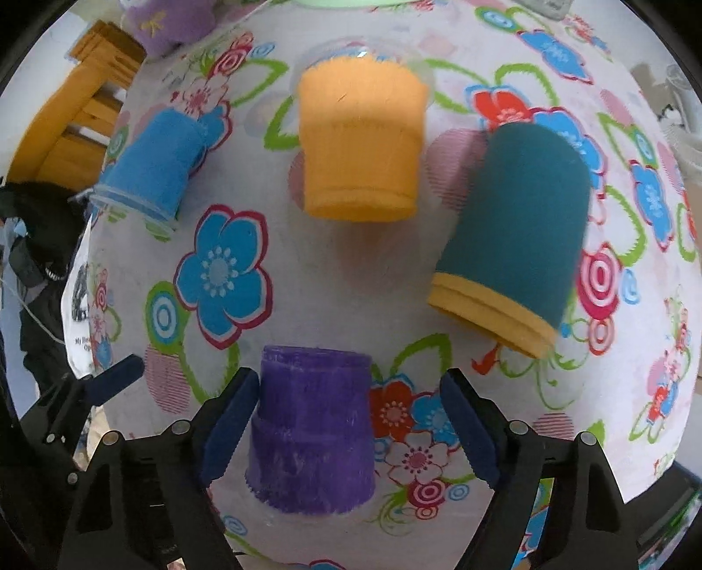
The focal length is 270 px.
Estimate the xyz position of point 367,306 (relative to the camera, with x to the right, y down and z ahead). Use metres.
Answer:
(0.011, 0.004, 0.152)

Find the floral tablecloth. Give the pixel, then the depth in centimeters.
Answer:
(443, 443), 14.4 centimeters

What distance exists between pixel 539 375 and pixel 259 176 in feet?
0.736

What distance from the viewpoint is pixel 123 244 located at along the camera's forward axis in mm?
188

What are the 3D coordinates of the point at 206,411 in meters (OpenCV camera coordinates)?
(-0.050, 0.039, 0.081)

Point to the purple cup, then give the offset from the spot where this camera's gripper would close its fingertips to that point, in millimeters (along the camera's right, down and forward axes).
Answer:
[312, 434], offset (-16, 18, -30)

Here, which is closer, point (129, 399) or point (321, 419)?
point (321, 419)

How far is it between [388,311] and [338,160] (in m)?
0.085

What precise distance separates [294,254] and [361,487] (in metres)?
0.132

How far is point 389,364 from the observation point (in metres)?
0.150

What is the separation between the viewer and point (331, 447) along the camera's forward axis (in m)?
0.099

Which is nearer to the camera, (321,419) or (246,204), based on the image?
(321,419)

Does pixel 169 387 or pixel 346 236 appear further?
pixel 169 387

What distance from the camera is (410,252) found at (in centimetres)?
14.7

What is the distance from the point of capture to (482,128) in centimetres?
13.7

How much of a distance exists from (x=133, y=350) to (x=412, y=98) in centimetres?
27.9

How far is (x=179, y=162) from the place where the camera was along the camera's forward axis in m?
0.141

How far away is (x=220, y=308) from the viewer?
168 mm

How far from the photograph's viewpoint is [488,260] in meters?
0.091
